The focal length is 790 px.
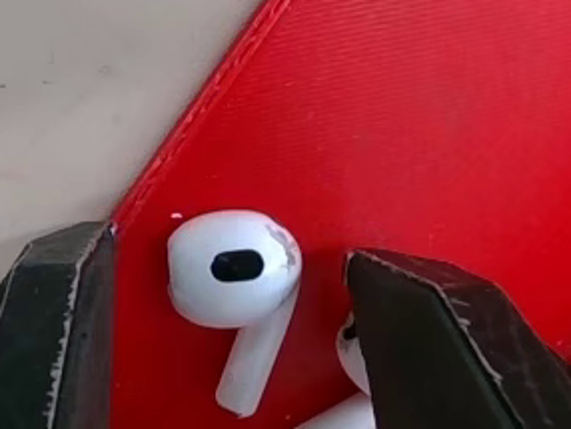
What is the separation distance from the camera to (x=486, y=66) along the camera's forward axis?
110 mm

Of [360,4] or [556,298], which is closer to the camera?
[360,4]

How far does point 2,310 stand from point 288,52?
4.9 centimetres

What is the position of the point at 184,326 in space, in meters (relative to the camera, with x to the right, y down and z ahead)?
(-0.014, 0.016, 0.111)

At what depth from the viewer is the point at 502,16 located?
0.108m

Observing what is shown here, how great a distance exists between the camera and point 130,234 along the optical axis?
0.106 m

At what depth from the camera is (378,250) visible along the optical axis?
0.359 ft

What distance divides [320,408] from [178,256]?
34 millimetres

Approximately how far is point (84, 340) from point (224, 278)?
0.094ft

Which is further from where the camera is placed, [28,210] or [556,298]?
[556,298]

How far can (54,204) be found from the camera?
0.101 m

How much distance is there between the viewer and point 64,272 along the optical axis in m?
0.088

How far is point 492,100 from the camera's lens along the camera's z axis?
4.40 inches

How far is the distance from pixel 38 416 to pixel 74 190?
0.045m

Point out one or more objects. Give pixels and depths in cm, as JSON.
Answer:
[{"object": "tiny glossy white earbud", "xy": [234, 290], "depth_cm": 10.1}]

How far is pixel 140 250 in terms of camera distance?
10.7 cm

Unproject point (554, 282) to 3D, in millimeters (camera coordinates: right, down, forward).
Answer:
(40, 10, 125)

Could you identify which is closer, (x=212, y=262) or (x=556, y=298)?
(x=212, y=262)
